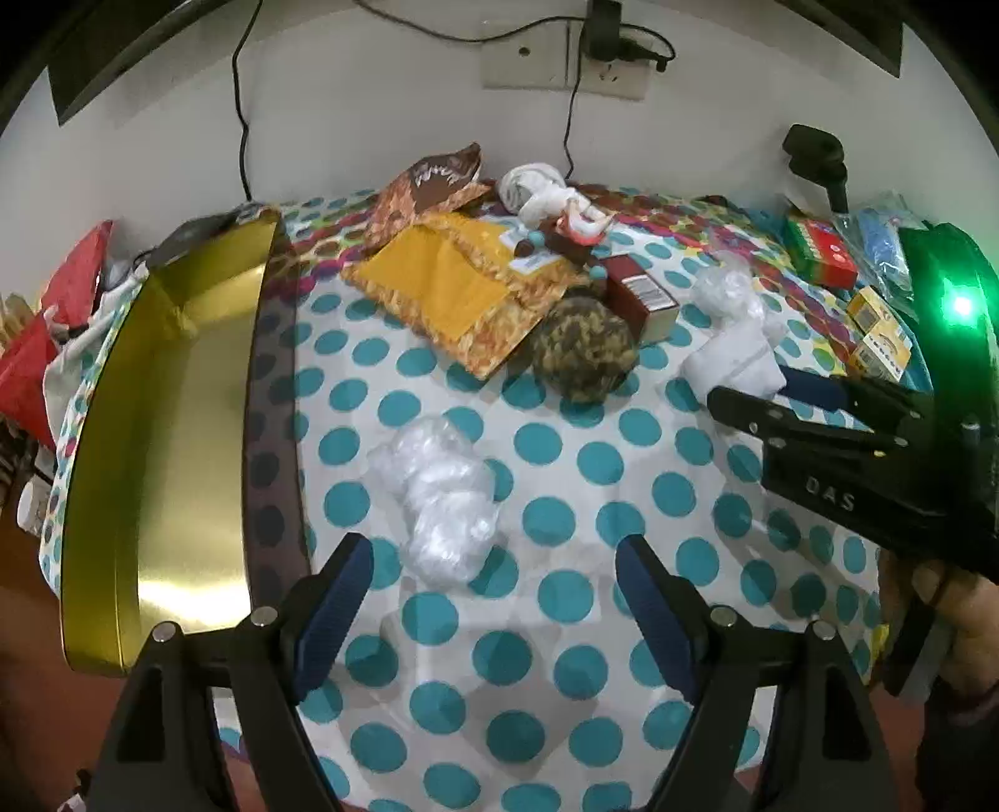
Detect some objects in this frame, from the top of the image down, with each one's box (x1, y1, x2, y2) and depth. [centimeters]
- brown snack bag: [365, 142, 490, 250], 26.5 cm
- white cloth: [497, 164, 592, 230], 28.3 cm
- yellow snack bag: [342, 213, 585, 379], 21.0 cm
- clear plastic wrap bundle: [691, 250, 786, 346], 21.9 cm
- dark red small box: [600, 255, 679, 344], 20.6 cm
- brown textured ball: [531, 294, 638, 403], 16.8 cm
- clear plastic wrap bundle: [368, 416, 499, 585], 14.7 cm

